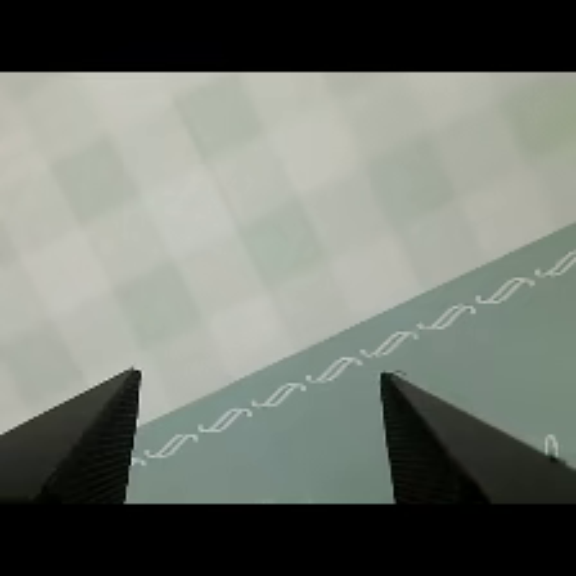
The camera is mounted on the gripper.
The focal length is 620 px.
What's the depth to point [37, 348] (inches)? 14.0 in.
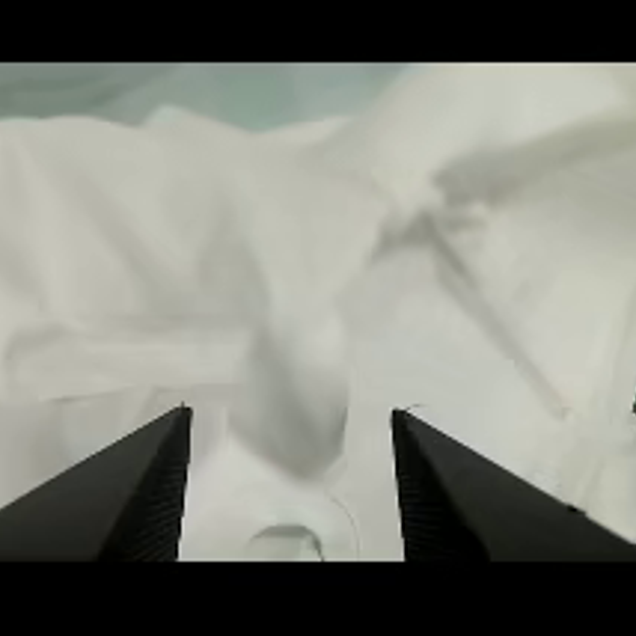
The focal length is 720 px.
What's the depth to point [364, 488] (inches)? 14.6 in.
